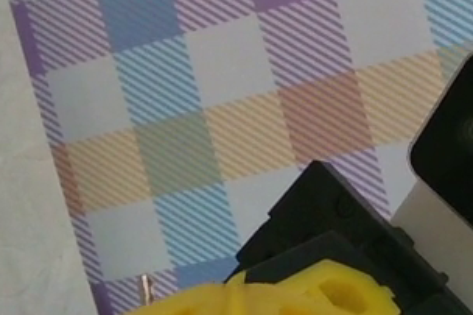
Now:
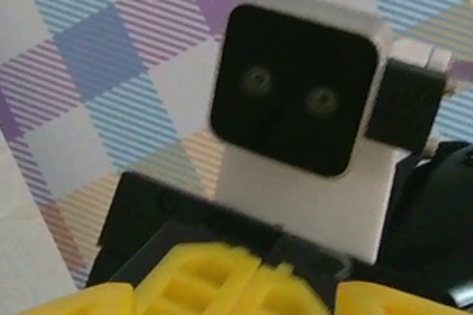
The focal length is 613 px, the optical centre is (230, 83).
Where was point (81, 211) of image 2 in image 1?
[90, 159]
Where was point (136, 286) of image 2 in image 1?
moved
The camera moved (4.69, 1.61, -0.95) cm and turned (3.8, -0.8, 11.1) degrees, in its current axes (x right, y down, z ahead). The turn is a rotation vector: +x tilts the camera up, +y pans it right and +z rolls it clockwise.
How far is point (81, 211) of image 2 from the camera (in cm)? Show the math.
Match in image 1: (90, 159)
Lens distortion: small
Without the rotation = (90, 159) rotated by (-3.8, 0.8, -11.1) degrees = (119, 225)
Disparity in x = 119 - 81 = 38 px
Pixels from centre = 119 - 230 = -111 px
Depth = (focal length · move right - pixels from centre · move ahead) / disparity = (613 · 4.69 - (-111) · (-0.95)) / 38 = (2874.97 - 105.45) / 38 = 2769.52 / 38 = 72.9 cm
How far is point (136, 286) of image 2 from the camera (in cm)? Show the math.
Match in image 1: it moved, so can't triangulate
Depth by eye ≈ 12.8 cm
